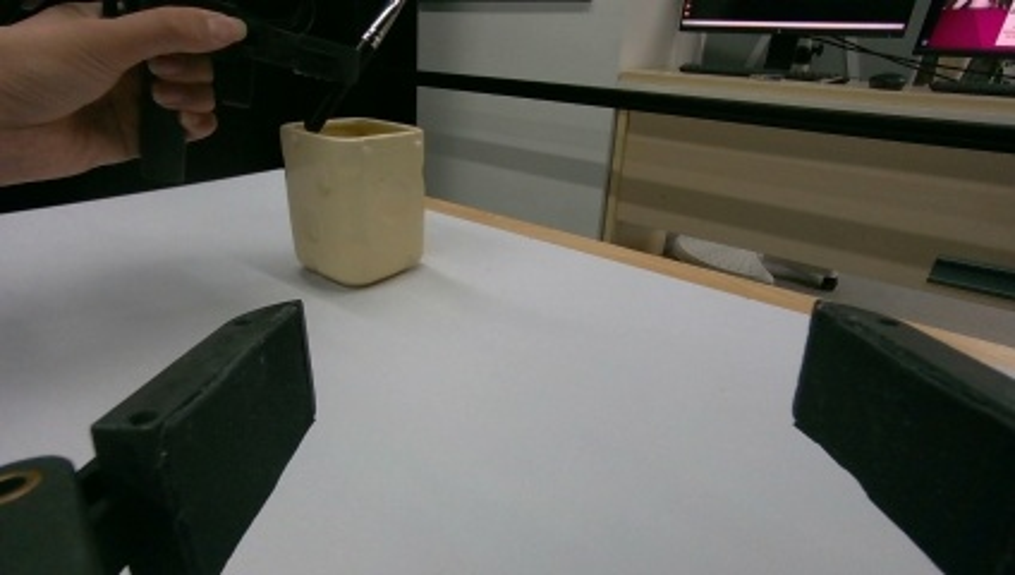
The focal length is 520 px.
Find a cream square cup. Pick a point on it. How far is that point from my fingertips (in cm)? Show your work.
Where the fingertips would meet: at (547, 317), depth: about 11.2 cm
Cream square cup: at (353, 164), depth: about 34.1 cm
Ahead = object depth - fingertip depth = 34.1 - 11.2 = 22.9 cm
Right of the fingertips: about -11.0 cm
Down from the fingertips: about -8.7 cm
Straight-line distance = sqrt(ahead^2 + right^2 + down^2) = sqrt(22.9^2 + (-11.0)^2 + (-8.7)^2) = 26.9 cm
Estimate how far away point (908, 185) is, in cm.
116.8
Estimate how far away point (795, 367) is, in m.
0.315
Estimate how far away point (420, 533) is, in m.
0.195
